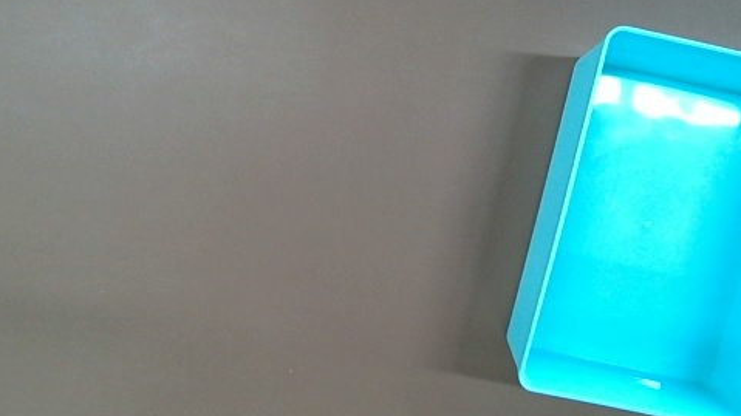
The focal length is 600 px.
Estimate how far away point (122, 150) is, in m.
0.615
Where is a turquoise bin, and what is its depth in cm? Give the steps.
Location: (546, 235)
Edges: (642, 414), (736, 51)
Size in pixels = √((736 − 642)² + (414 − 51)²) = 375 px
Real size ≈ 31.9 cm
Depth = focal length × real size / size in pixels = 600 × 31.9 / 375 = 51.0 cm
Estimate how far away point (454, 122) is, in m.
0.603
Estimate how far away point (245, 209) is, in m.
0.619
